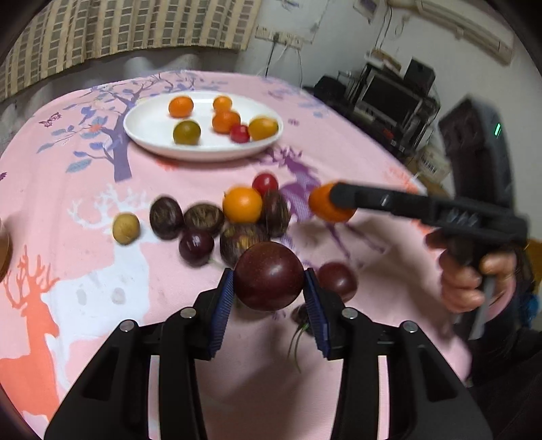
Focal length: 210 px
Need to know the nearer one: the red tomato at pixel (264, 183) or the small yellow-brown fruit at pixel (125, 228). small yellow-brown fruit
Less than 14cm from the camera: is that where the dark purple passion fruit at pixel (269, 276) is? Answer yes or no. yes
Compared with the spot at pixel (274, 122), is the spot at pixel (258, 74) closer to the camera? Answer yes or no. no
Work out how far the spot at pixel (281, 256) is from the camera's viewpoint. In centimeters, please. 11.5
